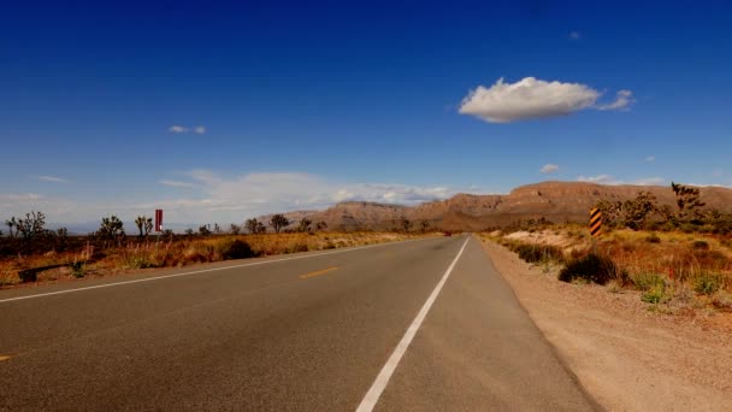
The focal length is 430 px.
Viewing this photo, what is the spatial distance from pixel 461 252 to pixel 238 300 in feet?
73.2

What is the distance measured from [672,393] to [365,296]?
5.92 metres

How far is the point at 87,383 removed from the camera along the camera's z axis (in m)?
3.92

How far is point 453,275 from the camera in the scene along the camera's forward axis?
1463cm

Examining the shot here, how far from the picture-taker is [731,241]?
26.4 metres

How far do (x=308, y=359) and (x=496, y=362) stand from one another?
7.26 ft

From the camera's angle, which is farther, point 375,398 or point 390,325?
point 390,325

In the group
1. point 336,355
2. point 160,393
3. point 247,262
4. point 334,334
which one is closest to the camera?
point 160,393

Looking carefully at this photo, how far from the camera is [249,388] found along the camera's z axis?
3.96m

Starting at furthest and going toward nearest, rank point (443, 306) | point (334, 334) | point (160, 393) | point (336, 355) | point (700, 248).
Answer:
point (700, 248) → point (443, 306) → point (334, 334) → point (336, 355) → point (160, 393)

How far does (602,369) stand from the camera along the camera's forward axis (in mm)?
4941

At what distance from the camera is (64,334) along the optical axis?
5.55 metres

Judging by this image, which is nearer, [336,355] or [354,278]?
[336,355]

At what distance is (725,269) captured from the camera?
1656 cm

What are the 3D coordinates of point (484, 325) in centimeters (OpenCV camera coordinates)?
(194, 196, 699)

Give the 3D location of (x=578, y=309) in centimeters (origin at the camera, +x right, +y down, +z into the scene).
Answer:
(438, 212, 881)

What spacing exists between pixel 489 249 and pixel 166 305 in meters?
31.1

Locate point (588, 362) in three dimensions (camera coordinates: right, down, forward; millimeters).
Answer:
(2716, 1906, 5223)

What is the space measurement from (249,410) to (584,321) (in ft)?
20.7

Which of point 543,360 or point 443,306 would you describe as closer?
point 543,360

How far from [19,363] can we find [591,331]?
7.49 metres

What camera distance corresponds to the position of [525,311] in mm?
8516

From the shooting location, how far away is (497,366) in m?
4.88
